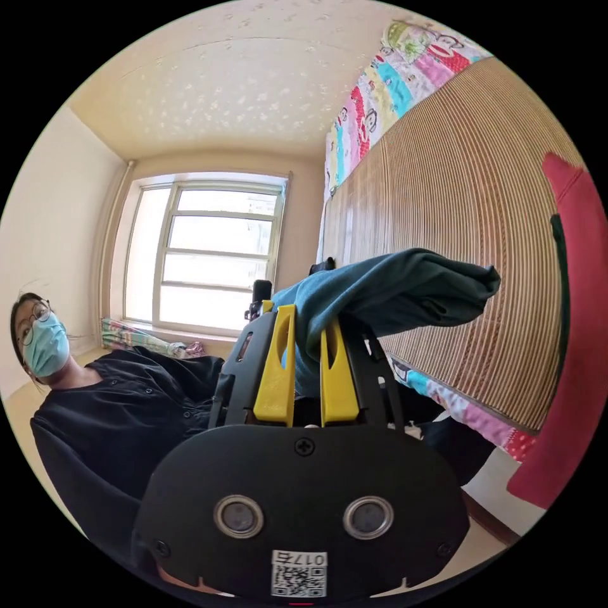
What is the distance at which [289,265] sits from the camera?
1.640 metres

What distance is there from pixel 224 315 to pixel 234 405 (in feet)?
6.096

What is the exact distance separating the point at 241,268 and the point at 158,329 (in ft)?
3.747

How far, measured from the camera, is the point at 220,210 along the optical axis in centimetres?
165.2

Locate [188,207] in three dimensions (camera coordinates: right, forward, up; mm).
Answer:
(-1323, 1572, 1176)

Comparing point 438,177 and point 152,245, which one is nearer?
point 438,177

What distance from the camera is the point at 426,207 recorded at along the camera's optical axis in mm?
334

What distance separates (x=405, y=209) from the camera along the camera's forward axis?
1.361ft

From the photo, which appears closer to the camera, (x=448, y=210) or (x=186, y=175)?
(x=448, y=210)

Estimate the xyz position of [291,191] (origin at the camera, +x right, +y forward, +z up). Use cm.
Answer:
(-12.2, 153.7, 118.2)

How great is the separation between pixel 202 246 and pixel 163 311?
848 mm

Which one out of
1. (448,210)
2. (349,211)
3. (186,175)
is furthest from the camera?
(186,175)

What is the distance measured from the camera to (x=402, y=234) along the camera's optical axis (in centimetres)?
44.1

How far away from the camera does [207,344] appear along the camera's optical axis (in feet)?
4.990

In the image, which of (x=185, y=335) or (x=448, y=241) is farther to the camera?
(x=185, y=335)

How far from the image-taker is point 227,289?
67.52 inches

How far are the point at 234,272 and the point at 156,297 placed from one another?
37.77 inches

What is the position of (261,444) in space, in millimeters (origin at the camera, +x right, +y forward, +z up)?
(-13, 44, -41)

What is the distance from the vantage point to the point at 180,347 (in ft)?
4.353

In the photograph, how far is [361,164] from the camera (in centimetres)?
65.1

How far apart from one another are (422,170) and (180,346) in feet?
6.153

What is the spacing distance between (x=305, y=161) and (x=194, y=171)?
1.196m

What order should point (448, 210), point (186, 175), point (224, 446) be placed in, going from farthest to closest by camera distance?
1. point (186, 175)
2. point (448, 210)
3. point (224, 446)
